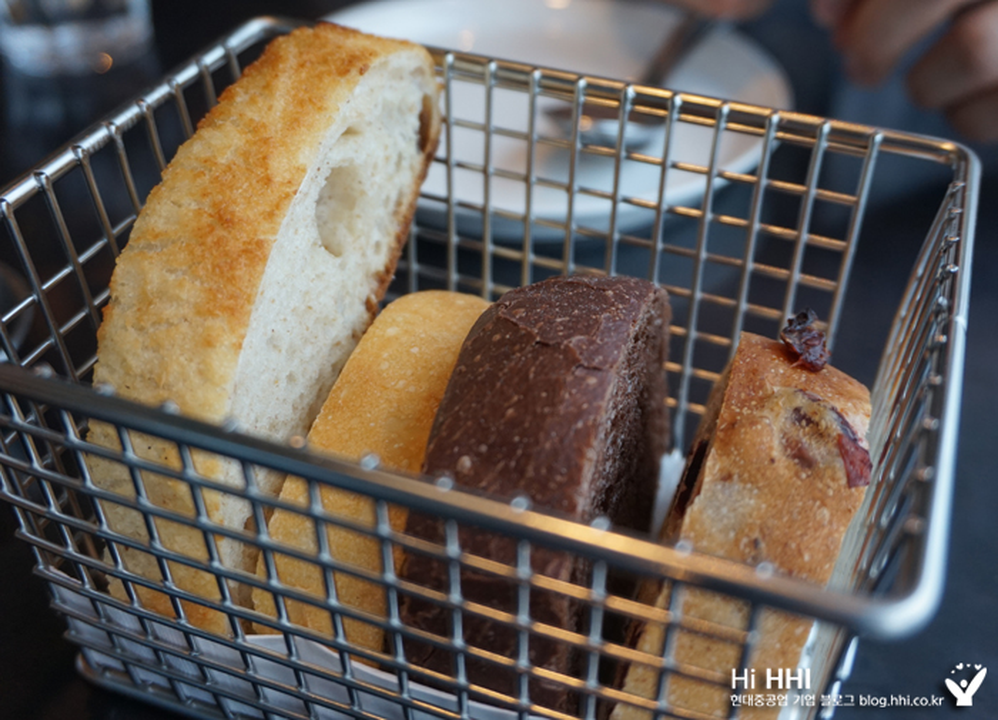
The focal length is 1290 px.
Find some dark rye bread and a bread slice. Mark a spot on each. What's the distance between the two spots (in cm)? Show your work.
Dark rye bread: pixel (546, 448), depth: about 23.2 cm
Bread slice: pixel (264, 268), depth: about 25.5 cm
Difference across the image: about 6.5 cm
Depth difference = 25.5 - 23.2 = 2.3 cm
Straight-line distance = sqrt(difference across the image^2 + depth difference^2) = sqrt(6.5^2 + 2.3^2) = 6.9 cm
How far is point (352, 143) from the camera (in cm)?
29.5
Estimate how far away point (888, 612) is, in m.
0.18
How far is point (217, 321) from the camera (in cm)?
24.9
